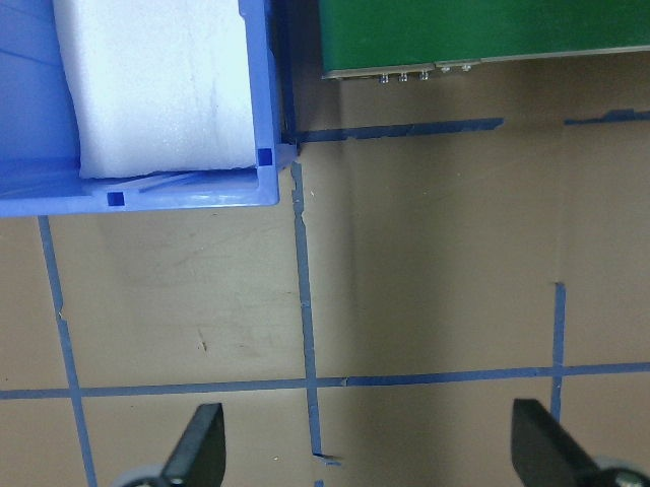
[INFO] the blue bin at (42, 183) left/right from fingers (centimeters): left: 23
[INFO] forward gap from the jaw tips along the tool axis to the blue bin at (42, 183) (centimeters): 20
